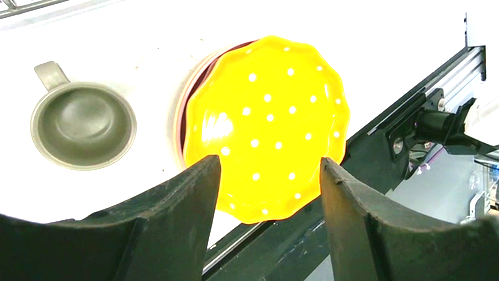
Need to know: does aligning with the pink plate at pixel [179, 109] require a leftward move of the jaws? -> yes
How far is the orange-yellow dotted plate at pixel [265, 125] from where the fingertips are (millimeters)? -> about 159 millimeters
